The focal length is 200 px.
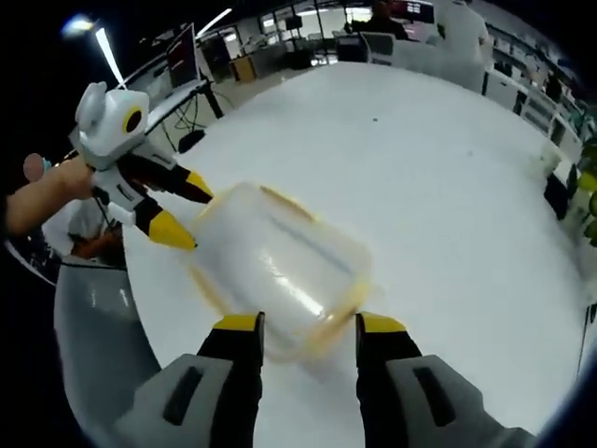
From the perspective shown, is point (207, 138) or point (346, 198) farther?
point (207, 138)

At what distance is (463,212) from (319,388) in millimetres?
276

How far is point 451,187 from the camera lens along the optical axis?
23.2 cm

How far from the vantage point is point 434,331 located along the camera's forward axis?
0.148m

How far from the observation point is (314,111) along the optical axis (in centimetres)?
42.3

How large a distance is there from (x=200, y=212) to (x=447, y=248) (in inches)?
14.79

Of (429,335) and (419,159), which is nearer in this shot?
(429,335)

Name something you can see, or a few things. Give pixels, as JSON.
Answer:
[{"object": "bare forearm", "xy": [47, 201]}]

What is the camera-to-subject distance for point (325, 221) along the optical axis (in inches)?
9.64

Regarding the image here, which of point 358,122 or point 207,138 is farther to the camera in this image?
point 207,138

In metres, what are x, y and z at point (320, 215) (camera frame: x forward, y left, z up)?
(0.252, -0.018, 0.015)

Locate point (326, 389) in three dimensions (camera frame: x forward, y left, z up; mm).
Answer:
(143, -20, -158)

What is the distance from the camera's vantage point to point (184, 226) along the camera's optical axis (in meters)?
0.302

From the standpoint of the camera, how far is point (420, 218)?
0.719 ft

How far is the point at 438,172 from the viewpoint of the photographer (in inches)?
9.89

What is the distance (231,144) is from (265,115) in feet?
0.449

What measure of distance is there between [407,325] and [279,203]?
0.220 m

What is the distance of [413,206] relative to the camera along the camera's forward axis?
230 mm
